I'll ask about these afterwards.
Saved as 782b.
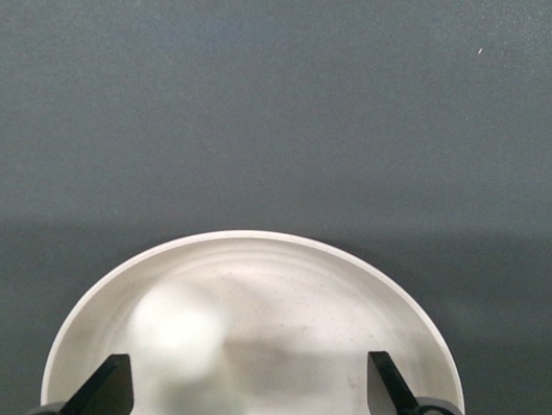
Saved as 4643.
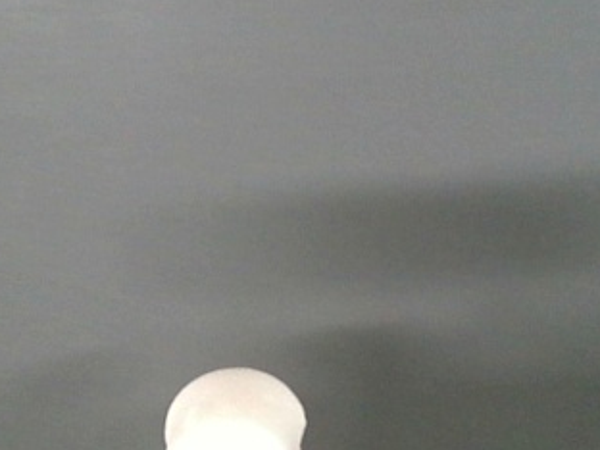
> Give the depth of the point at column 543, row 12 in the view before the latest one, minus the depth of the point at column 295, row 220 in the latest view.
-5 centimetres
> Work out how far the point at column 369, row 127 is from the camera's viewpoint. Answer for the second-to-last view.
roughly 18 centimetres
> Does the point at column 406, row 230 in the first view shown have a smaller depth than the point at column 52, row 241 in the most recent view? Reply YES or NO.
YES
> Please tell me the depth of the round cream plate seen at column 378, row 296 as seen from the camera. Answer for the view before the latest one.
roughly 18 centimetres
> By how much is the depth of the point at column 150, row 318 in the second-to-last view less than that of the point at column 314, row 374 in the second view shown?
4 centimetres
